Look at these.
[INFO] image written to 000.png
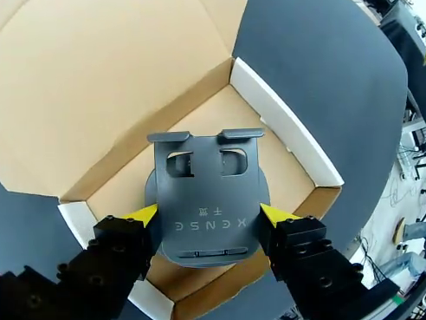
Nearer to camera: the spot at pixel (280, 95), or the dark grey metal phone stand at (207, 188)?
the dark grey metal phone stand at (207, 188)

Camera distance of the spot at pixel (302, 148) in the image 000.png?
13.7 cm

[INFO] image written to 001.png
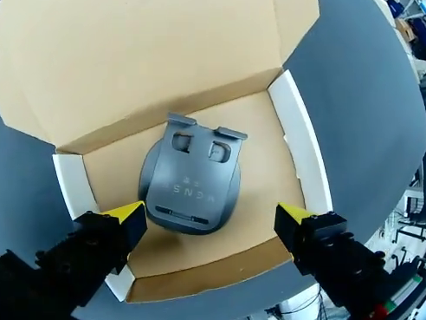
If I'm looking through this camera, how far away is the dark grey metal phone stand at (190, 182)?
12.7 cm

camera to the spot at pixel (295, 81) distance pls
15.8 cm

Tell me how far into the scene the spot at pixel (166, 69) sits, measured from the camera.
9.7 cm

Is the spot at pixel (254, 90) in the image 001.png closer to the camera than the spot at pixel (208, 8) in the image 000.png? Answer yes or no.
no

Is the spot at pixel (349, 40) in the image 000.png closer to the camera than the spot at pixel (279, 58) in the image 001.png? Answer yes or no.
no

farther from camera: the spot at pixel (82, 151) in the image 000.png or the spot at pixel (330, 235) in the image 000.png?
the spot at pixel (330, 235) in the image 000.png

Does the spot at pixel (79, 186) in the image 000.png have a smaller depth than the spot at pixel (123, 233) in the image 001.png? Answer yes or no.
no

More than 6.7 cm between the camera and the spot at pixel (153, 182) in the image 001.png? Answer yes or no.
yes

